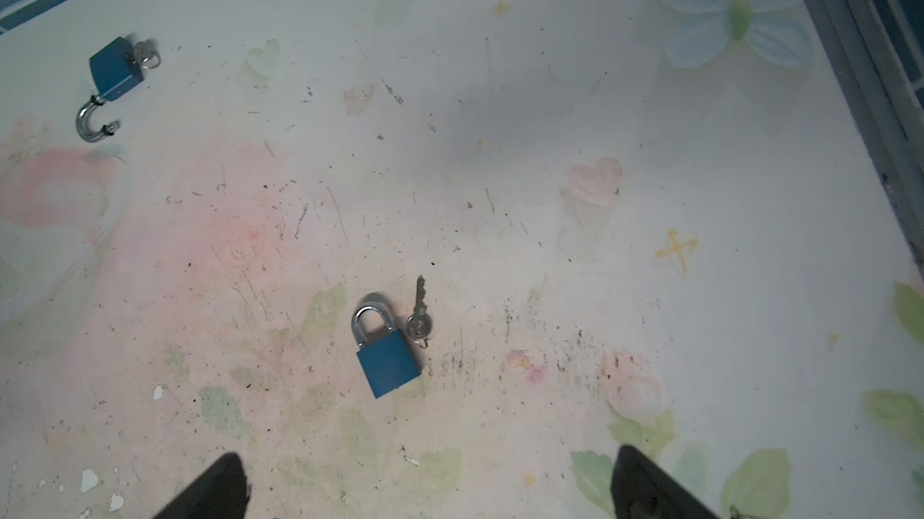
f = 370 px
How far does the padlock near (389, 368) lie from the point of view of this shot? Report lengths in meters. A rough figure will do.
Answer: 0.27 meters.
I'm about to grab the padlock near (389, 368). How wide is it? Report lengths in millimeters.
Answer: 37 millimeters.
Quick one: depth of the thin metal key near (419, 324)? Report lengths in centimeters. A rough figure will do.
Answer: 28 centimeters.
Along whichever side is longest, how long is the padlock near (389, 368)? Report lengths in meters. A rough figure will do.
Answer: 0.06 meters.
